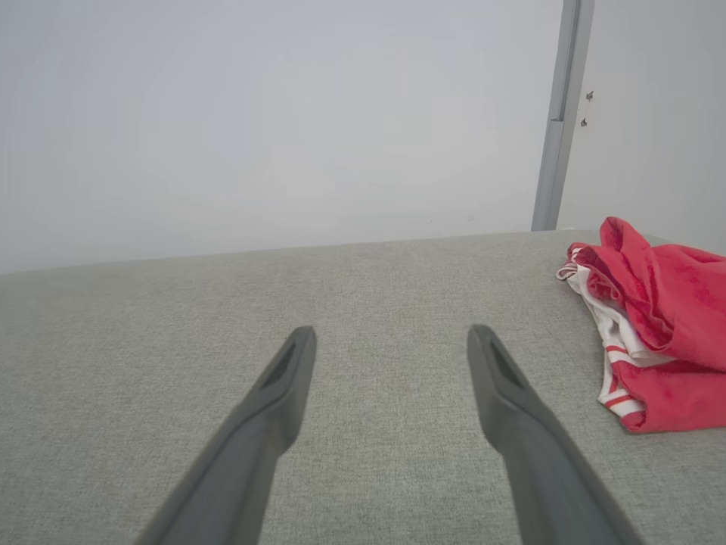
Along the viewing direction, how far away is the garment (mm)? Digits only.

213

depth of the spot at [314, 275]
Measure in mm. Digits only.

354

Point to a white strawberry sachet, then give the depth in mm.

no white strawberry sachet in view

